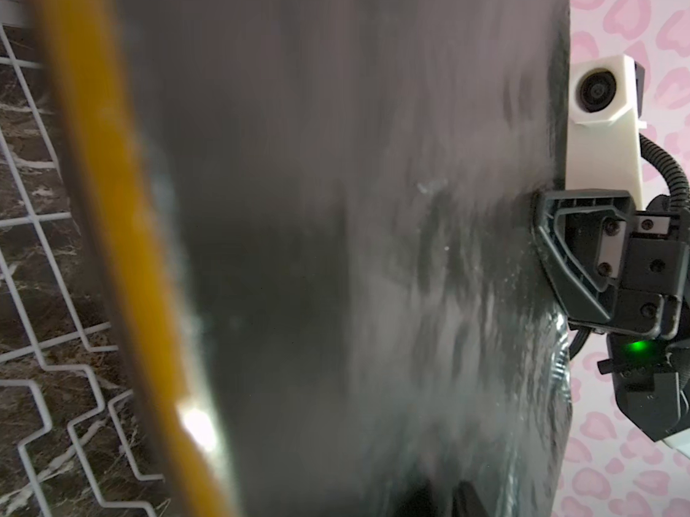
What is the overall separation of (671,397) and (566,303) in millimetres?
154

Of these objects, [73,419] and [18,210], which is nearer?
[73,419]

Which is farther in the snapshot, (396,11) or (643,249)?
(643,249)

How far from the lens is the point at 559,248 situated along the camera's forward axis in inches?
6.89

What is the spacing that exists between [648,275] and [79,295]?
15.19 inches

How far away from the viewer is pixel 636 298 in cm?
19.1

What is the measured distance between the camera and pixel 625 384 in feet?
0.906

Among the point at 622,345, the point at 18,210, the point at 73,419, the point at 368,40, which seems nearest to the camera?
the point at 368,40

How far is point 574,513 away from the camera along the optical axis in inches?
31.30

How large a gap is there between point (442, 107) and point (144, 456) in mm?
358

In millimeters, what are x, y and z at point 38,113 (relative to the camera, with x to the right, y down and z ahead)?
(-236, -106, 367)

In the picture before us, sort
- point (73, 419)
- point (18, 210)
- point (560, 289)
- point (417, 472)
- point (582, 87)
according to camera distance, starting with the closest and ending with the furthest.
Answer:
point (417, 472) → point (560, 289) → point (582, 87) → point (73, 419) → point (18, 210)

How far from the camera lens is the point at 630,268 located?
0.199 metres

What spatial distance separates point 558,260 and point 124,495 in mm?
336

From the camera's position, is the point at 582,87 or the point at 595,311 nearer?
the point at 595,311

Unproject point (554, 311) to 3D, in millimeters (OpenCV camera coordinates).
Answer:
(104, 25, 191)

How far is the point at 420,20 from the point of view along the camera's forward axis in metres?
0.068

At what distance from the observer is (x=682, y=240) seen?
19.1cm

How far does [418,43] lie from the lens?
6.8cm

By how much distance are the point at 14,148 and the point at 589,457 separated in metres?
0.945

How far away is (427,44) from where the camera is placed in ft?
0.231

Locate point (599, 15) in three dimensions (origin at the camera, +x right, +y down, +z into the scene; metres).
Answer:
(0.380, -0.339, 0.573)
